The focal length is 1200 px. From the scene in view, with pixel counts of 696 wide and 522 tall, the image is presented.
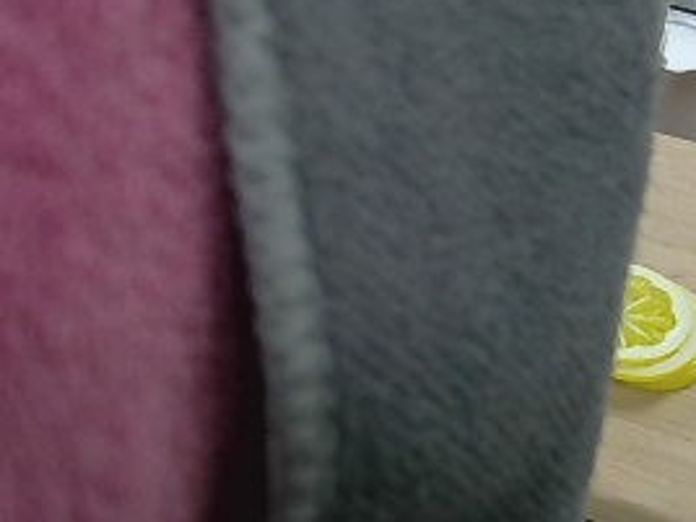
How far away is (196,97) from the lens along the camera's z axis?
87 mm

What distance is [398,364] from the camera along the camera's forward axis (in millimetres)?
96

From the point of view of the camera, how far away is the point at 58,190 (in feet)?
0.253

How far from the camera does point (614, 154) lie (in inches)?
4.29

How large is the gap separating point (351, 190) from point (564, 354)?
0.027 meters

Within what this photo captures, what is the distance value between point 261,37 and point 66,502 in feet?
0.118

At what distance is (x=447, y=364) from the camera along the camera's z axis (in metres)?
0.098

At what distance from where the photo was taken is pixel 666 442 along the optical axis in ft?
1.570

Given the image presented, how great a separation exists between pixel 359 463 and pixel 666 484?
39.4cm

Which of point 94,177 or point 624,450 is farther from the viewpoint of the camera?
point 624,450

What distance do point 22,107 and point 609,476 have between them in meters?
0.421

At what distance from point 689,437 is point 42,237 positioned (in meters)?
0.440

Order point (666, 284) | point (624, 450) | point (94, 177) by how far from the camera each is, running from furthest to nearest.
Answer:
point (666, 284), point (624, 450), point (94, 177)

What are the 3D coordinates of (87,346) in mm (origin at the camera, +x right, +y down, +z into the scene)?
(-17, 6, 78)

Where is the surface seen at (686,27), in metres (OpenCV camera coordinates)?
(0.259, -0.179, 0.914)

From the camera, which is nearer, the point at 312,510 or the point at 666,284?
the point at 312,510

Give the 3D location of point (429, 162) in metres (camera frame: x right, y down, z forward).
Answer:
(0.007, -0.008, 0.098)

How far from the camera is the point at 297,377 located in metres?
0.091

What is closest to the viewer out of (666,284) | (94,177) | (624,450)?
(94,177)

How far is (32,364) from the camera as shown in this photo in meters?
0.075

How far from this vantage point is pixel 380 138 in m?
0.095

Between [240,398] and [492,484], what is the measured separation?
1.05 inches
